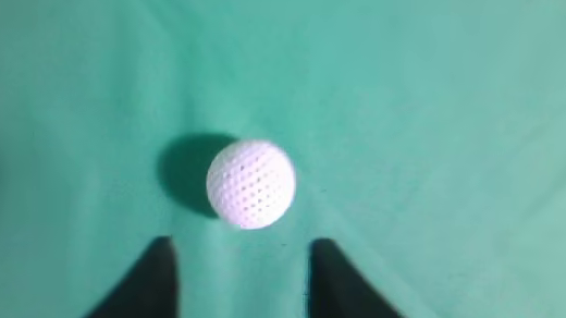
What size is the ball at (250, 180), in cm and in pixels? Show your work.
Actual size ≈ 4.2 cm
Endpoints: (250, 139), (250, 229)
Size in pixels = 229 - 139 = 90 px
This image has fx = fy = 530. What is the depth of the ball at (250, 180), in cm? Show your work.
Depth = focal length * actual size / size in pixels = 530 * 4.2 / 90 = 24.7 cm
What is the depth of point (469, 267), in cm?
28.1
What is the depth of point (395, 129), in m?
0.29
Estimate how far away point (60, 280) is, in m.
0.28
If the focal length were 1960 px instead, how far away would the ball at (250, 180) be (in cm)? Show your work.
Depth = focal length * actual size / size in pixels = 1960 * 4.2 / 90 = 91.5 cm
